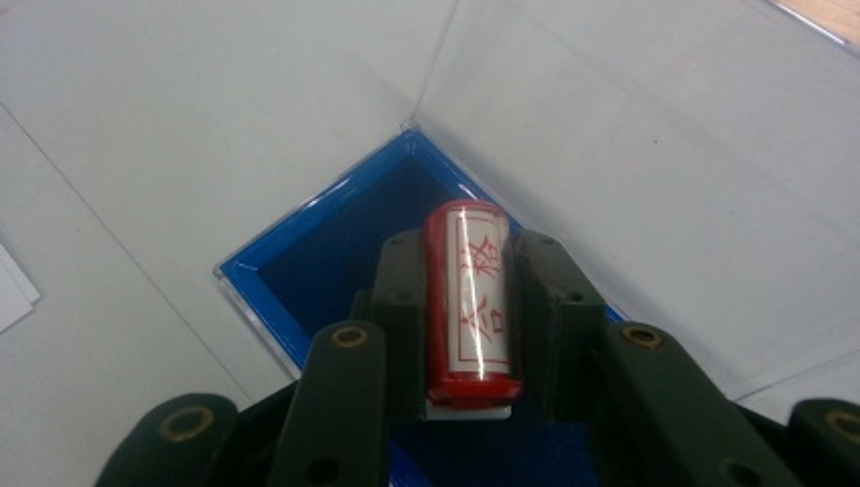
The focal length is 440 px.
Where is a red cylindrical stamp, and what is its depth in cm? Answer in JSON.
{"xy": [467, 228], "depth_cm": 9.2}
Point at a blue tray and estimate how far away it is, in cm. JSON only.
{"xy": [295, 276], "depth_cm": 13.9}
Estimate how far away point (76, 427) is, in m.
0.13
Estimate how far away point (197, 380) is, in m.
0.14
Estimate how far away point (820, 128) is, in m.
0.19
